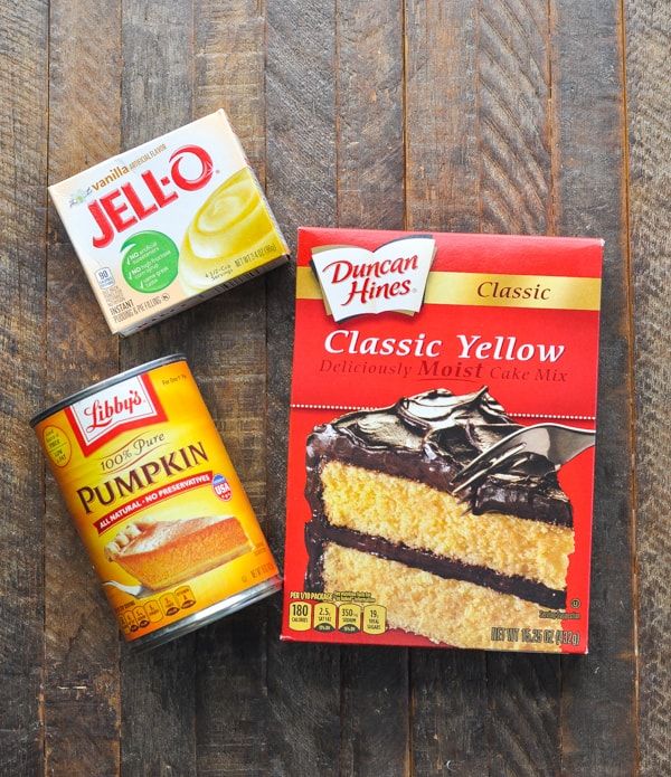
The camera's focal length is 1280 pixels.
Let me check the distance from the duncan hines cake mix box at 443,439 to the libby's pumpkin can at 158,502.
about 132 mm
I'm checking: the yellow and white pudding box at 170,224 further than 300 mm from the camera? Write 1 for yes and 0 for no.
1
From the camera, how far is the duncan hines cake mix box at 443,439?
about 584 mm
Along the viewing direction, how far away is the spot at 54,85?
about 608 mm
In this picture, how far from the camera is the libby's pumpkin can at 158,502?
about 557 mm
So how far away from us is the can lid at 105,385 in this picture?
about 555 mm
